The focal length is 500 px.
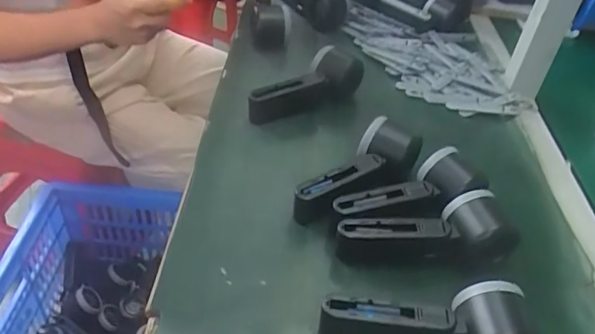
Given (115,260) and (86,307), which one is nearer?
(86,307)

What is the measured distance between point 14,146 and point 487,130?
871 mm

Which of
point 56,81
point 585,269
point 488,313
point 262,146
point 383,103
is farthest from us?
point 56,81

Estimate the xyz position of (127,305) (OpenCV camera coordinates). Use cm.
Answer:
(-32.2, 26.3, 94.8)

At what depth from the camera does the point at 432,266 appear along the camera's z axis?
1.539 ft

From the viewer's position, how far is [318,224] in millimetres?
498

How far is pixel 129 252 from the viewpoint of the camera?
1.055 m

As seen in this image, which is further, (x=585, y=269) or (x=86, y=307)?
(x=86, y=307)

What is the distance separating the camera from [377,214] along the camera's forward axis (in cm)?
47.2

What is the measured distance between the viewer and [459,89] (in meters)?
0.720

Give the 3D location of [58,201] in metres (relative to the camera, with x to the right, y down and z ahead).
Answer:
(-0.445, 0.064, 0.931)

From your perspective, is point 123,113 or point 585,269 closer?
point 585,269

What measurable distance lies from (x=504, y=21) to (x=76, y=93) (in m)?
0.804

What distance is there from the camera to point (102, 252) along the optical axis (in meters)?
1.061

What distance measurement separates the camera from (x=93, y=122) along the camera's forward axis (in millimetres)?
856

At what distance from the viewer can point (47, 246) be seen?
0.945 m

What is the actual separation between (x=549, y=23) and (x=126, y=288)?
0.922 m

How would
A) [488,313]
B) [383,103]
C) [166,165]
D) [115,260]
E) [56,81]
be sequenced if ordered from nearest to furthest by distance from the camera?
1. [488,313]
2. [383,103]
3. [56,81]
4. [166,165]
5. [115,260]

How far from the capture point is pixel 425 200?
483 millimetres

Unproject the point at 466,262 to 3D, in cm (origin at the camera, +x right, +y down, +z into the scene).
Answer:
(15.8, 9.0, 46.7)

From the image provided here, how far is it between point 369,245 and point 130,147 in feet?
1.971

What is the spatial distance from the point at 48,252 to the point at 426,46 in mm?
788

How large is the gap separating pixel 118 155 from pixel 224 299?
1.837 ft
